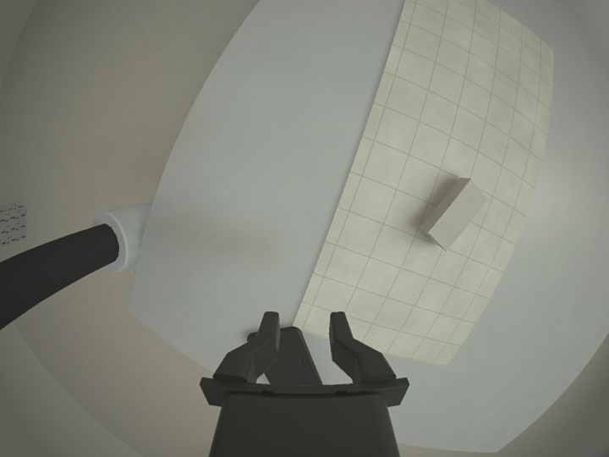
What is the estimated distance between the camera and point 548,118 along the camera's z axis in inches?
7.42

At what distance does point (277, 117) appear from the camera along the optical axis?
9.36 inches

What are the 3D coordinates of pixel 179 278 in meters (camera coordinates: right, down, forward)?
(-0.162, 0.066, 0.294)

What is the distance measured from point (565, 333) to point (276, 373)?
1.689 ft

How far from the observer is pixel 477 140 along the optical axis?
0.703ft

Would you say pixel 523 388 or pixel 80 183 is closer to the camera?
pixel 523 388

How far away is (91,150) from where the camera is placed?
1.035 meters

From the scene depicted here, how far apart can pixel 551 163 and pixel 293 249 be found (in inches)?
13.90

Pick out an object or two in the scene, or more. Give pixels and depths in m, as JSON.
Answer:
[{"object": "phone", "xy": [292, 360], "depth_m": 0.289}]

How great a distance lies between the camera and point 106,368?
147.1cm

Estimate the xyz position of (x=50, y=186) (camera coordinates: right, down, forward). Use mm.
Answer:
(-1874, -309, 1144)

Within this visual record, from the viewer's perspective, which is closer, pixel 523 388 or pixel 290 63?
pixel 290 63

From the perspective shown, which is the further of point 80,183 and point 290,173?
point 80,183

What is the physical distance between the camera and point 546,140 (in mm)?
198

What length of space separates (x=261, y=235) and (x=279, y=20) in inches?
9.72

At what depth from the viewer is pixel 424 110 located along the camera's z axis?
0.216 meters

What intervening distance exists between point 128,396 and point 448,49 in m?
2.824

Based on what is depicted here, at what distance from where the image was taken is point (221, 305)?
29.4 centimetres
